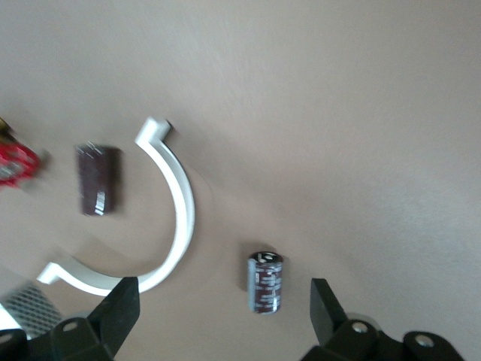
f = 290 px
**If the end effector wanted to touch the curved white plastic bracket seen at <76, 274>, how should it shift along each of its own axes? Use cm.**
Move the gripper 15.4 cm left, 3.7 cm down and 11.6 cm forward.

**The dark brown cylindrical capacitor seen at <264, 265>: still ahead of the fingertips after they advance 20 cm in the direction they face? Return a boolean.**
false

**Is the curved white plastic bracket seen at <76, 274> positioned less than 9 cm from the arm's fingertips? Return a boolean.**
false

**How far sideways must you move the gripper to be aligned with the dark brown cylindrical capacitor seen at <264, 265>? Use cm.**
2.9 cm right, more or less.

